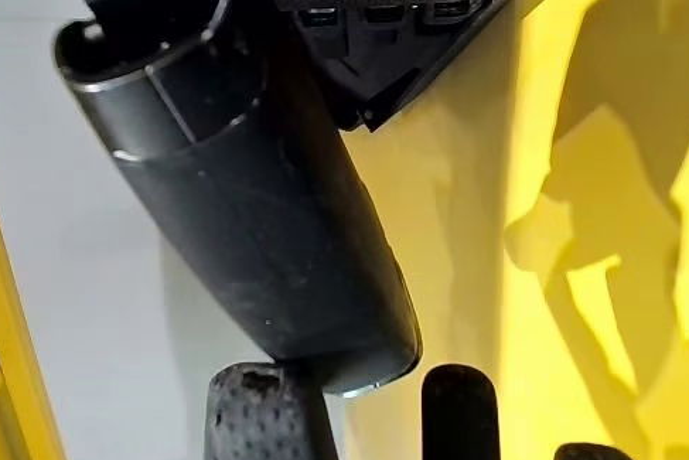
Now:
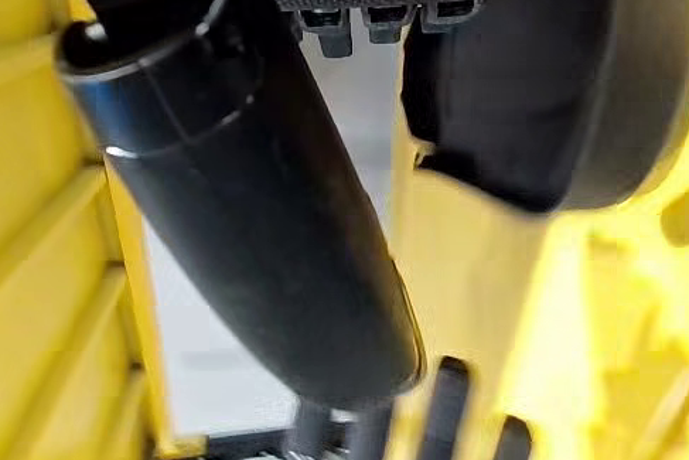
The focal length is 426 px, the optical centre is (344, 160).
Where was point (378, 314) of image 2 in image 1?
on the gripper
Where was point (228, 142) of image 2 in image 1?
on the gripper
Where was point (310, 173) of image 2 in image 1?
on the gripper
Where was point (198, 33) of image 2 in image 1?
on the gripper
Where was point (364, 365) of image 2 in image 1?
on the gripper
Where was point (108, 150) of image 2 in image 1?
on the gripper
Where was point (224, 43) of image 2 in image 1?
on the gripper
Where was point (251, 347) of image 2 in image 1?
on the gripper
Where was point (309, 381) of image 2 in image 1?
on the gripper
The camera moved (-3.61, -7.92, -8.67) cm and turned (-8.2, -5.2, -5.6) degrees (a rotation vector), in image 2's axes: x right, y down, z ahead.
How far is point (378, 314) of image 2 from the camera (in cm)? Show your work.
Match in image 1: it moves with the camera, so can't triangulate
Depth by eye: about 8.7 cm
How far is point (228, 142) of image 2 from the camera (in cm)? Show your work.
Match in image 1: it moves with the camera, so can't triangulate
Depth by eye: about 6.0 cm
